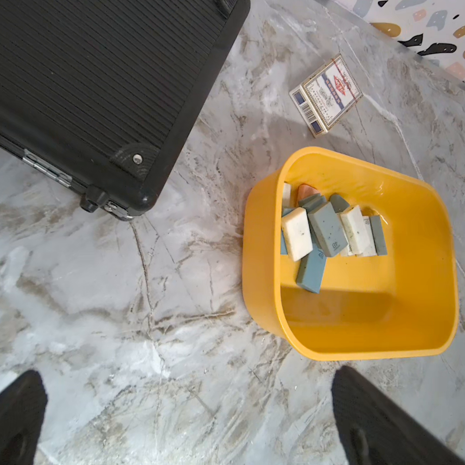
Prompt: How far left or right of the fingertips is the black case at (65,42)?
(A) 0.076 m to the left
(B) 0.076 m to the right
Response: A

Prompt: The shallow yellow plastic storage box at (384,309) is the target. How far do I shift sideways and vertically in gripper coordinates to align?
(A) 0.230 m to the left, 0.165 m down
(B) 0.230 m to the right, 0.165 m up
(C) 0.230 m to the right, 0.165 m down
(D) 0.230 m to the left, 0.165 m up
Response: C

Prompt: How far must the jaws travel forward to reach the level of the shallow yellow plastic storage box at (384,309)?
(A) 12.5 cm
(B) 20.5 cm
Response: B

